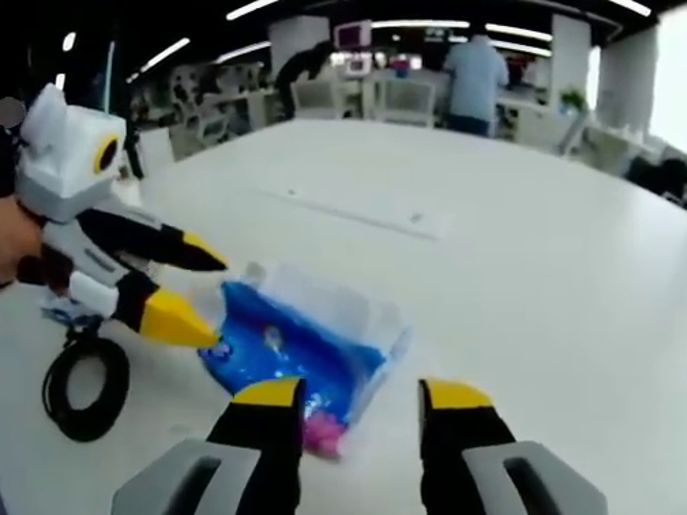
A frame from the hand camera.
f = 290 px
<question>I'm trying to figure out if the pack seen at [296, 346] or the surface at [522, 254] is closer to the camera. Which?</question>
<answer>The pack seen at [296, 346]</answer>
<question>Give the depth of the surface at [218, 376] relative to the camera. Say it as you would aloud.</question>
<answer>Eighteen centimetres</answer>
<question>Depth of the surface at [412, 82] minus depth of the surface at [301, 478]? Say it as you would aloud.</question>
<answer>One hundred ninety-six centimetres</answer>
<question>The surface at [470, 128] and the surface at [243, 311]: which is further from the camera?</question>
<answer>The surface at [470, 128]</answer>
<question>What's the straight distance from the pack seen at [296, 346] over to the surface at [470, 128]? Say it as you would aloud.</question>
<answer>Two hundred forty-six centimetres</answer>
